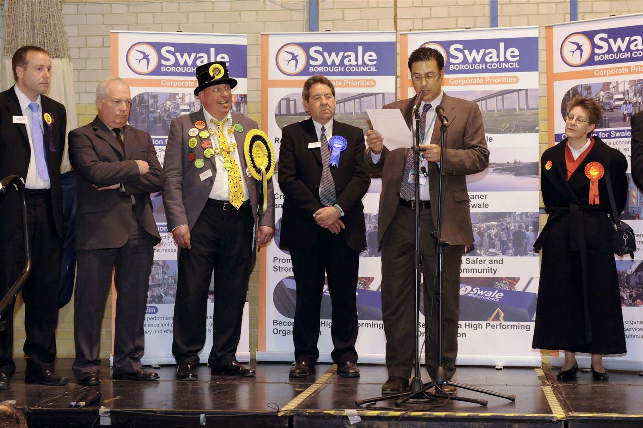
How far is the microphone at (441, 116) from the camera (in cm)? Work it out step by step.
Edge pixels: (437, 105), (446, 128)
True size parallel to the image plane ≈ 12.4 cm
Size in pixels = √((446 - 437)² + (128 - 105)²) = 25 px
Focal length ≈ 680 px
Distance from the camera = focal length × true size / size in pixels = 680 × 12.4 / 25 = 337.3 cm
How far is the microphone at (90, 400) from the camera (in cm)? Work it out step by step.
Edge pixels: (79, 407), (99, 391)
True size parallel to the image plane ≈ 13.8 cm
Size in pixels = √((99 - 79)² + (407 - 391)²) = 26 px
Distance from the camera = focal length × true size / size in pixels = 680 × 13.8 / 26 = 360.9 cm
